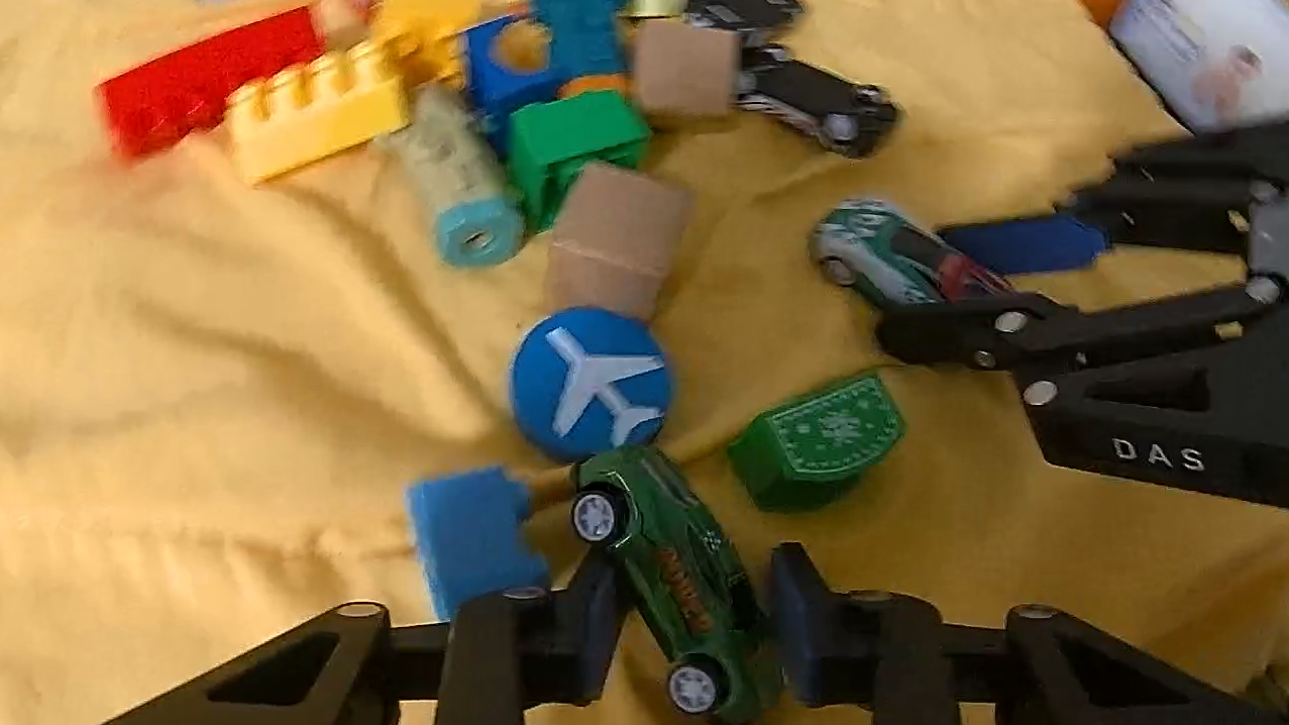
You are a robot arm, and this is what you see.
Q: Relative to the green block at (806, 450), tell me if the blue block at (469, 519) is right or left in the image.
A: Left
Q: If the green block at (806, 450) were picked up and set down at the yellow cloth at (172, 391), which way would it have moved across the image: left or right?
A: Left
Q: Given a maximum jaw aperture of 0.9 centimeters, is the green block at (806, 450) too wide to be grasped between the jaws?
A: Yes
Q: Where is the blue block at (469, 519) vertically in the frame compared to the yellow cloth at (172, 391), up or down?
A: Down
